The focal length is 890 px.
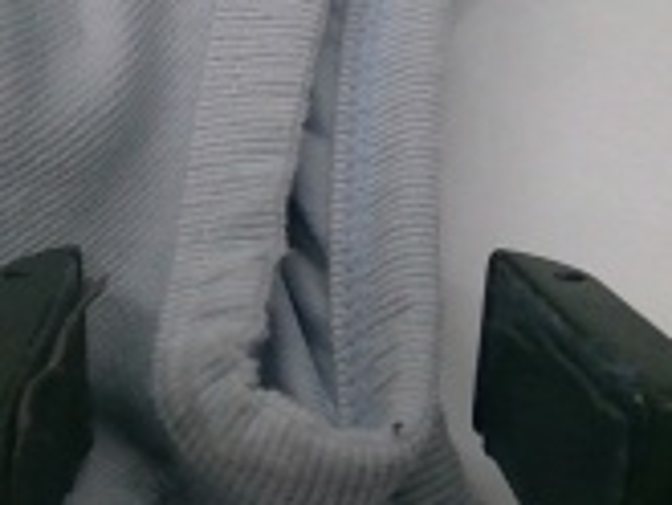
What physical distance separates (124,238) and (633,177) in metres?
0.083

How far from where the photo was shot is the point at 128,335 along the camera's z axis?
105 mm

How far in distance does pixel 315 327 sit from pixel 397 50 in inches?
1.56

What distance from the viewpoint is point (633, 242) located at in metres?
0.143

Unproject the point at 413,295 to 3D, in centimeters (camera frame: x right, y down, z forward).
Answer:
(0.8, 0.5, 9.9)

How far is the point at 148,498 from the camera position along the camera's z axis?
0.309 feet

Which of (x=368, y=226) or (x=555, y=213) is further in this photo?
(x=555, y=213)

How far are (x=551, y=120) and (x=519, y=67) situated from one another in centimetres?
1.3

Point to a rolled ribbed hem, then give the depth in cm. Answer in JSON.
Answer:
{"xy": [274, 425], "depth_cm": 8.8}

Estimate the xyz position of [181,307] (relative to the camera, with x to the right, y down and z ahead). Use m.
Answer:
(-0.016, 0.006, 0.092)

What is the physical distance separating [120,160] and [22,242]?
2.0 cm

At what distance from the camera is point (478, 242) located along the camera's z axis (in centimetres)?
14.1

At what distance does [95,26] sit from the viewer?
0.417 ft

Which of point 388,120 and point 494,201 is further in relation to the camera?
point 494,201

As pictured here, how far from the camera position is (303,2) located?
11.2 centimetres

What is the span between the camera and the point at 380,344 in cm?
9.8

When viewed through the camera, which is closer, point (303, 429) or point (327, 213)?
point (303, 429)

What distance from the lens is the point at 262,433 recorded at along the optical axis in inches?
3.45
